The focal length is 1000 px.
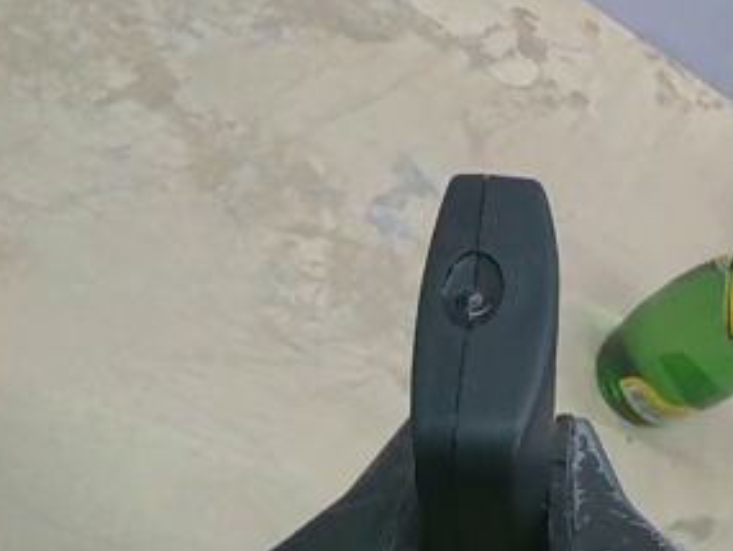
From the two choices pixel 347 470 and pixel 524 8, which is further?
pixel 524 8

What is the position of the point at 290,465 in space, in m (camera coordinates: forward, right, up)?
(0.439, -0.031, -0.081)

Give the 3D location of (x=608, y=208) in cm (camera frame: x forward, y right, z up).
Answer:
(61.5, 15.2, 4.2)

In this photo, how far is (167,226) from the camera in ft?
1.54

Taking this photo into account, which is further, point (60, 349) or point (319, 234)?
point (319, 234)

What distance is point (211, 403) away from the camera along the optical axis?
0.44 metres

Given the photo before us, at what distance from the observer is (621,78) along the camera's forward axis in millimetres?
692

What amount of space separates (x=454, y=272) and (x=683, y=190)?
60.2cm

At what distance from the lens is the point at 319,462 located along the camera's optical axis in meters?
0.45

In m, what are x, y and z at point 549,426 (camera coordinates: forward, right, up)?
(0.099, 0.018, -0.015)

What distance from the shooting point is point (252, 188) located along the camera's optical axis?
19.74 inches

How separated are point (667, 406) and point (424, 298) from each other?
1.447 ft

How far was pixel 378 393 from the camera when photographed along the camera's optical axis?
47.5 centimetres

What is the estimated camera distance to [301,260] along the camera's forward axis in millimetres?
494

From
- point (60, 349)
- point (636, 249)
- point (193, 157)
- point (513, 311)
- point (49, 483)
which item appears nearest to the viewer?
point (513, 311)

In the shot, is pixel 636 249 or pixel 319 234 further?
pixel 636 249

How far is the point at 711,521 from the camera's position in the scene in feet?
1.73

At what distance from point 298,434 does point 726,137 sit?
43.9 centimetres

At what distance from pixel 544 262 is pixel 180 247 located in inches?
15.14

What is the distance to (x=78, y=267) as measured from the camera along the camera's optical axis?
1.450ft

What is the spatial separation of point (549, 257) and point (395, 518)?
0.03m

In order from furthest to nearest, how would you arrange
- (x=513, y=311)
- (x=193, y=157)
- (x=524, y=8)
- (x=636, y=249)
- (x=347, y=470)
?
(x=524, y=8) > (x=636, y=249) > (x=193, y=157) > (x=347, y=470) > (x=513, y=311)

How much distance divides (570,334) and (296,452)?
7.16 inches
